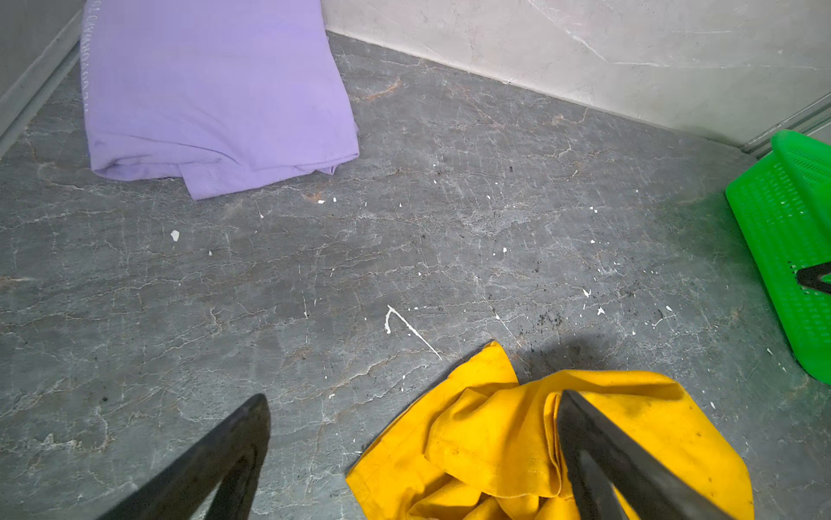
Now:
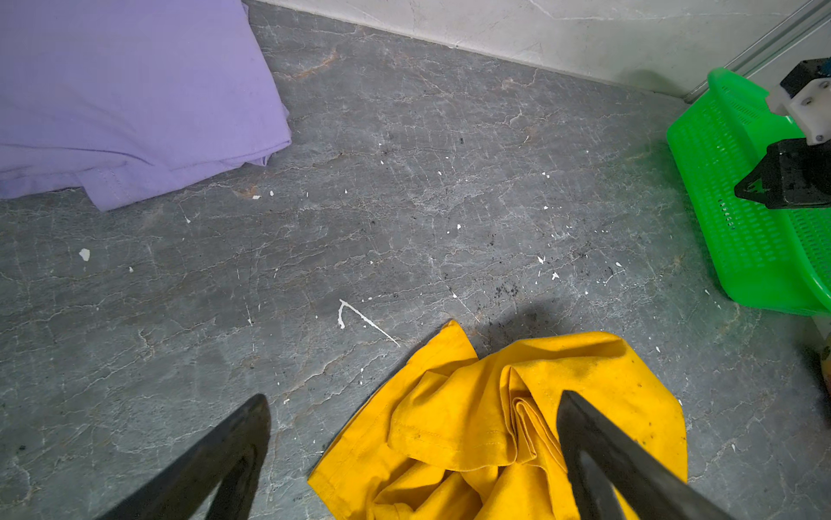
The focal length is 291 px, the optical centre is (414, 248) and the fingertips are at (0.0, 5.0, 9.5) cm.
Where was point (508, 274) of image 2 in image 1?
[552, 302]
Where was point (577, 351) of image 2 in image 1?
[628, 388]
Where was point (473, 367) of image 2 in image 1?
[514, 391]
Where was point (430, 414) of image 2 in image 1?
[470, 431]
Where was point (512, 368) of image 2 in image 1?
[558, 397]
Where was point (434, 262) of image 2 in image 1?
[479, 281]
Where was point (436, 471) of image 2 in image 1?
[472, 492]
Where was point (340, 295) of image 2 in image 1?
[389, 301]
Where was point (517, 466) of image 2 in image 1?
[560, 500]
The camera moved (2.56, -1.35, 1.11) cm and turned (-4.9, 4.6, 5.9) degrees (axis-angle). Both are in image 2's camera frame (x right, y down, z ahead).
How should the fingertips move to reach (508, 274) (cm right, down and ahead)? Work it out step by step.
Same point in image 1: (552, 302)
Lens distortion: small
Corrected for the turn = (552, 302) rotated by (4.9, -4.6, -5.9) degrees = (527, 263)
Disparity in x = 527 - 508 = 19 px
Pixels from centre = 527 - 414 = 113 px
Depth = (focal length × move right - pixels from centre × move ahead) / disparity = (291 × 2.56 - 113 × 1.11) / 19 = (744.96 - 125.43) / 19 = 619.53 / 19 = 32.6 cm
Right of the camera ≈ 10.5 cm
Down from the camera ≈ 2.6 cm
Offset = (right, down, depth) - fingertips = (10.5, 2.6, 32.6) - (0.0, 5.0, 9.5) = (10.5, -2.4, 23.1) cm
Is that point where the fingertips would close? no
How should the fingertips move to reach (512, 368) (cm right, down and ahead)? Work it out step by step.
Same point in image 1: (558, 397)
Lens distortion: small
Corrected for the turn = (558, 397) rotated by (4.9, -4.6, -5.9) degrees = (538, 349)
Disparity in x = 538 - 512 = 26 px
Pixels from centre = 538 - 414 = 124 px
Depth = (focal length × move right - pixels from centre × move ahead) / disparity = (291 × 2.56 - 124 × 1.11) / 26 = (744.96 - 137.64) / 26 = 607.32 / 26 = 23.4 cm
Right of the camera ≈ 7.8 cm
Down from the camera ≈ 9.0 cm
Offset = (right, down, depth) - fingertips = (7.8, 9.0, 23.4) - (0.0, 5.0, 9.5) = (7.8, 4.0, 13.9) cm
Is that point where the fingertips would close? no
